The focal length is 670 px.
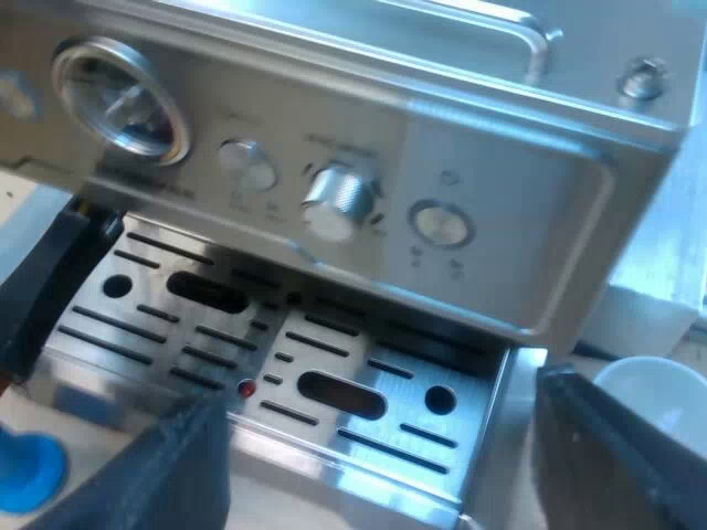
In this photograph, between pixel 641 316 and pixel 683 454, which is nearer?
pixel 683 454

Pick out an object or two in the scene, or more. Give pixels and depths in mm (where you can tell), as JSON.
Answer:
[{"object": "small knob", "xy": [249, 166]}, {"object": "white mug", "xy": [657, 403], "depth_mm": 381}, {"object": "round button", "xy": [442, 224]}, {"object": "larger ribbed dial", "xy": [340, 201]}, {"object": "round gauge", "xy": [116, 99]}]

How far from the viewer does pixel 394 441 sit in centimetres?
38.4

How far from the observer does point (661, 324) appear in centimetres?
43.0

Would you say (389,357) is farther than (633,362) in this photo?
Yes

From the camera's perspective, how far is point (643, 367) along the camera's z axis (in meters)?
0.370

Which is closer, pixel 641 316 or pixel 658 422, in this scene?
pixel 658 422

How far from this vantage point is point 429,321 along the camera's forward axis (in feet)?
1.414

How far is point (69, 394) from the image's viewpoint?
0.411 m

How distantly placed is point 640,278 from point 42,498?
1.281 ft

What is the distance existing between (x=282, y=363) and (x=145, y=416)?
0.085m

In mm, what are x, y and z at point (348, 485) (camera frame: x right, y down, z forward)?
(-8, 114, 371)

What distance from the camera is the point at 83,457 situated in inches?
17.37

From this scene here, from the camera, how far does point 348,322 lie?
1.416ft

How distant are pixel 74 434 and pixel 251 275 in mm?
156

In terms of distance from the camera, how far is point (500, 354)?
0.418 metres

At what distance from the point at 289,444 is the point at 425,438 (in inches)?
3.05

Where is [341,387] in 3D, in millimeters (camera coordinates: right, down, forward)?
(-13, 66, 408)
